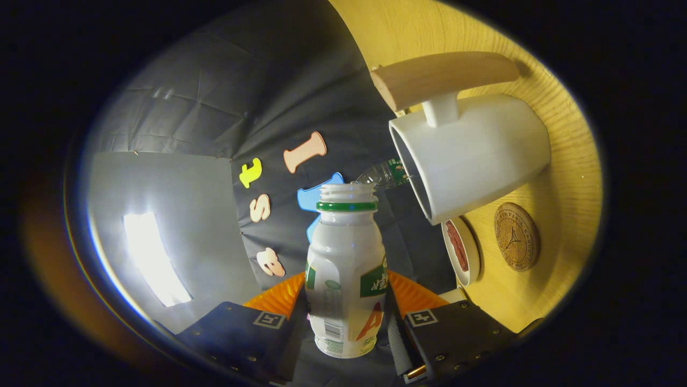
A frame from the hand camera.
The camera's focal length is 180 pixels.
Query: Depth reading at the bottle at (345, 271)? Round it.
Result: 9 cm
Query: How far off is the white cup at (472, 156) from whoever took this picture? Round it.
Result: 6 cm
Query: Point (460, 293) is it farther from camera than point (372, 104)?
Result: nope
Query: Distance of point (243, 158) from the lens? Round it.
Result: 115 cm
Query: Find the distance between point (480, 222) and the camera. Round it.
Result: 19 cm
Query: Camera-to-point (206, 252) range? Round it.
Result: 109 cm
